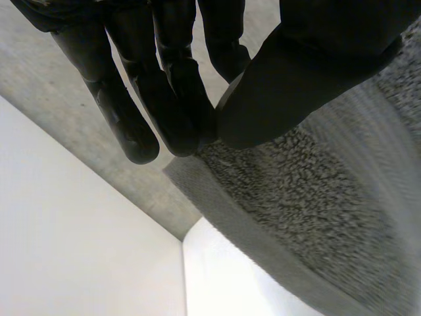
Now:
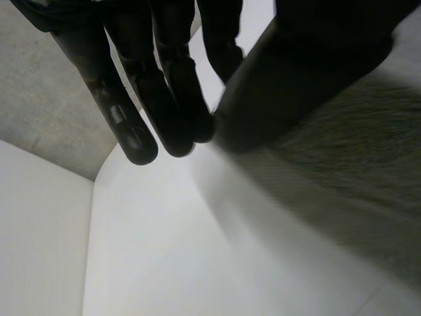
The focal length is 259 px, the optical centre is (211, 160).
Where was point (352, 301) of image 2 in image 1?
out of view
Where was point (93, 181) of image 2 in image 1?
[181, 241]
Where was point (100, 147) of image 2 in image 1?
[190, 216]
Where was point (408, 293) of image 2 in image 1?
out of view
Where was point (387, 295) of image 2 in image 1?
out of view
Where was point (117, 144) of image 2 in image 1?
[203, 216]
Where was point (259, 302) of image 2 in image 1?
out of view
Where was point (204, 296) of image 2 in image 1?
out of view
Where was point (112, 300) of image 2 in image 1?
out of view
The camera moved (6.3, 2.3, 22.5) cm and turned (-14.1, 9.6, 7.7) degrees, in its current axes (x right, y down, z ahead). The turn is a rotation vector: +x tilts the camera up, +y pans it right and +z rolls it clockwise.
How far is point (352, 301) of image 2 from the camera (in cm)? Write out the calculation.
Match in image 1: out of view, so can't triangulate
Depth by eye ≈ 11.1 cm
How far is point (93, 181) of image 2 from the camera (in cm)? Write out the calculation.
Match in image 1: (181, 241)
Lens distortion: small
Corrected for the turn = (181, 241) rotated by (14.1, -9.6, -7.7) degrees = (145, 182)
Shift in x = 145 − 93 = 52 px
Pixels from centre = 145 − 211 = -66 px
Depth = (focal length × move right − pixels from centre × move ahead) ÷ shift = (259 × 6.3 − (-66) × 22.5) ÷ 52 = (1631.7 − (-1485)) ÷ 52 = 3116.7 ÷ 52 = 59.9 cm
